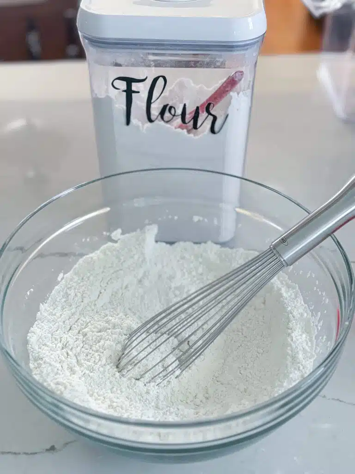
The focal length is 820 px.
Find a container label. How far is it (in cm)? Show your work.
Location: (175, 102)
Edge pixels: (114, 96), (228, 106)
Apparent size = √((228 − 114)² + (106 − 96)²) = 114 px
Actual size ≈ 9.8 cm
Depth = focal length × actual size / apparent size = 820 × 9.8 / 114 = 70.5 cm
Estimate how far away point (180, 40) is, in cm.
66.3
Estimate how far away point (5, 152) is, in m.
0.916
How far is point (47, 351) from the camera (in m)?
0.652
